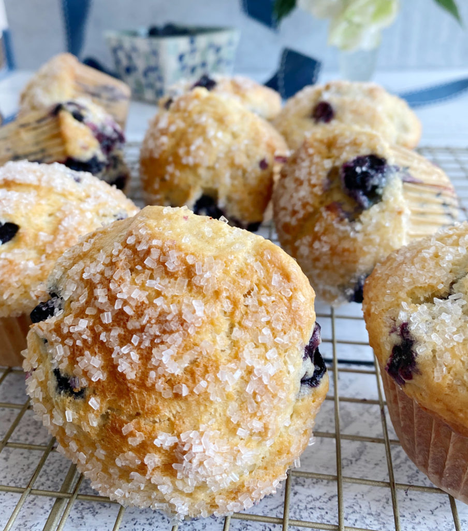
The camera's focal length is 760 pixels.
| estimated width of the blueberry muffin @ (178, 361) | 76 mm |
